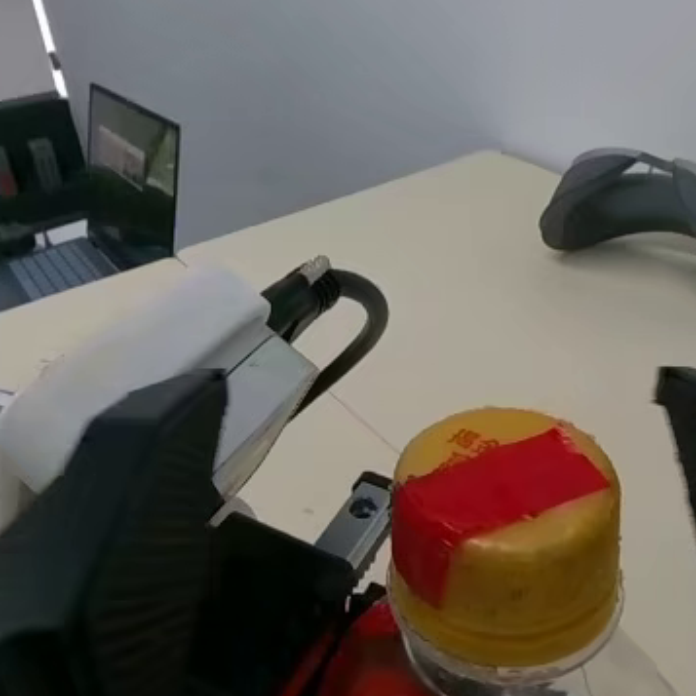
1. is the yellow-and-red cap at (503, 574) over 1.2 cm wide
Write 1 for yes and 0 for no.
1
2. Depth estimate for the yellow-and-red cap at (503, 574), please. Round it. Tell me briefly.
The yellow-and-red cap at (503, 574) lies at roughly 8 cm from the camera.
